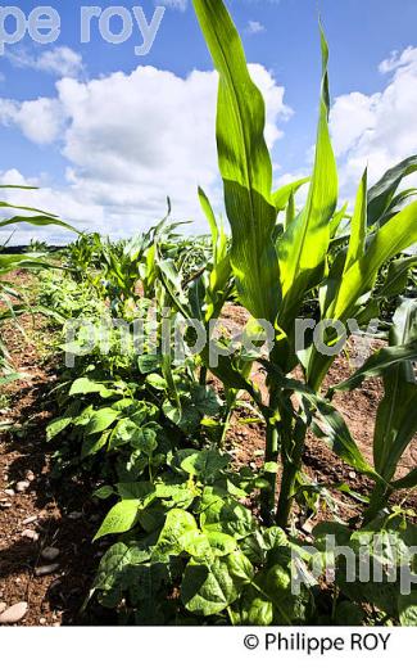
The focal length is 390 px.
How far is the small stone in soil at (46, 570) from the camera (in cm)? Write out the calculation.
Opposite edges: (34, 572), (58, 567)
True span ~ 5.9 cm
Apparent span = sqrt((58 - 34)**2 + (572 - 567)**2) = 25 px
Depth = focal length * true span / apparent span = 390 * 5.9 / 25 = 92.0 cm
